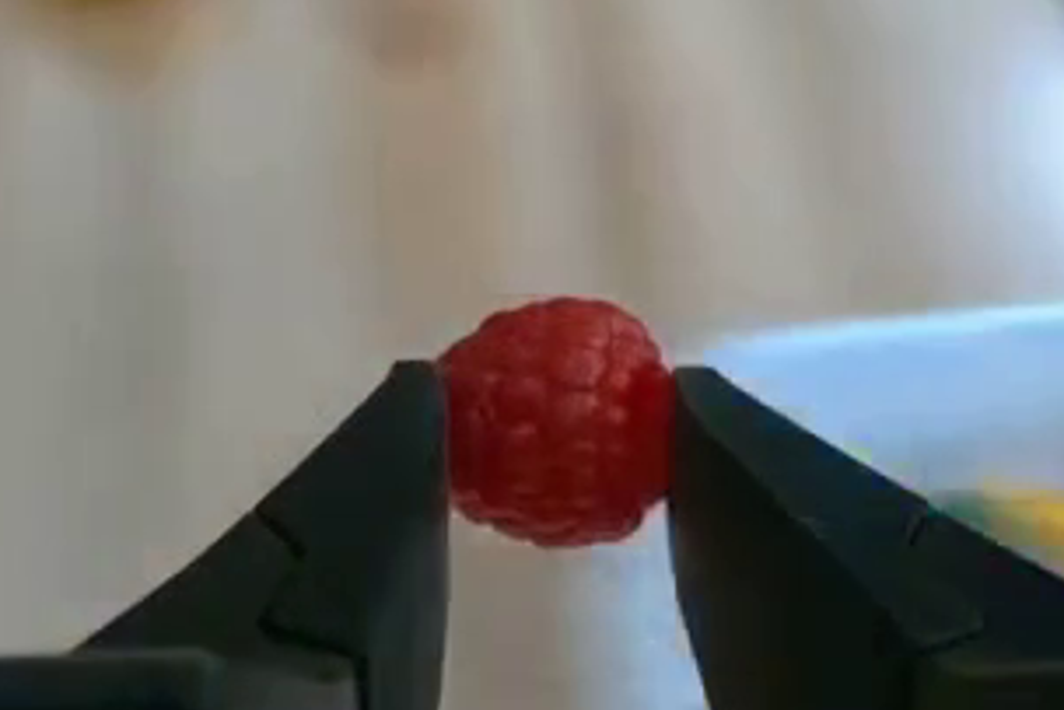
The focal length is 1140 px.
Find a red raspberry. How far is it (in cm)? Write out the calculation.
Position in the image: (554, 424)
Edges: (553, 298), (569, 542)
Size in the image = sqrt((569 - 553)^2 + (542 - 298)^2) = 245 px
Physical size: about 2.3 cm
Depth = focal length * physical size / size in the image = 1140 * 2.3 / 245 = 10.7 cm
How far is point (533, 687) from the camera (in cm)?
24.6
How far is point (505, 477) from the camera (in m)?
0.10
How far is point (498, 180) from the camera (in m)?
0.31
